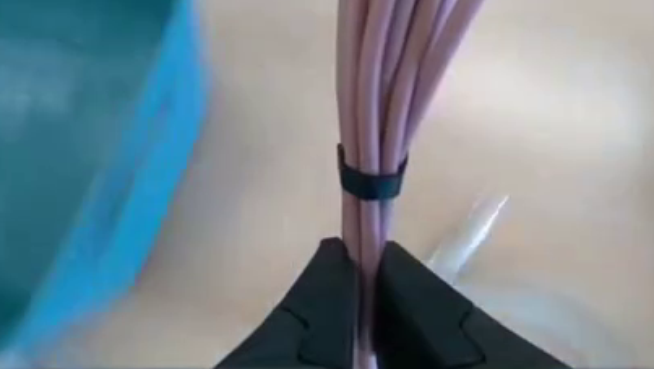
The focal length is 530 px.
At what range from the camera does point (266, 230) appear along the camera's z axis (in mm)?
265

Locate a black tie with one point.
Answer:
(369,179)

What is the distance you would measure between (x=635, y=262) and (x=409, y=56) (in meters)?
0.230

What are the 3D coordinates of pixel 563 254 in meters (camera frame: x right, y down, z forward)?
(0.117, 0.034, 0.262)

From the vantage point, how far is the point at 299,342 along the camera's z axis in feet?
0.211

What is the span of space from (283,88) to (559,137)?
146 millimetres

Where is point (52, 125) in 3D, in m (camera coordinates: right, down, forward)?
(-0.145, -0.031, 0.273)

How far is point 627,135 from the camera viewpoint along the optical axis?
273 millimetres

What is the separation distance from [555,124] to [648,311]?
0.101m

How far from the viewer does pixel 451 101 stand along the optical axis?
0.277 meters

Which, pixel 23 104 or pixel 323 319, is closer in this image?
pixel 323 319

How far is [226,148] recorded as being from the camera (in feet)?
0.893

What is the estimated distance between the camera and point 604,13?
286mm

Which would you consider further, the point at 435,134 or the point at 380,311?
the point at 435,134

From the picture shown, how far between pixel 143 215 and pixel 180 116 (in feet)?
0.152

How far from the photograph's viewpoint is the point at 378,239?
0.098 meters

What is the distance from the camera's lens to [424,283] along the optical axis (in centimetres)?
8.3

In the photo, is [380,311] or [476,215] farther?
[476,215]
